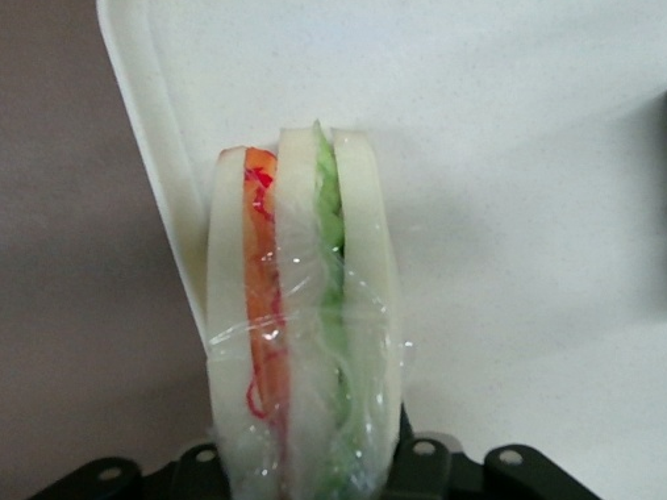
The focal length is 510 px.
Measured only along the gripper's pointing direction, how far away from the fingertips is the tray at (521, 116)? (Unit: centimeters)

2.8 cm

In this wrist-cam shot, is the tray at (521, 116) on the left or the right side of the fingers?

right

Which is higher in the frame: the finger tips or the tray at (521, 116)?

the tray at (521, 116)

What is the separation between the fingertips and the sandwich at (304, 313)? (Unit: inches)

2.3 in

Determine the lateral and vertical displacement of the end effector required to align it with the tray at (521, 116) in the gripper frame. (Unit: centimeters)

5.7 cm to the right, then 9.2 cm up

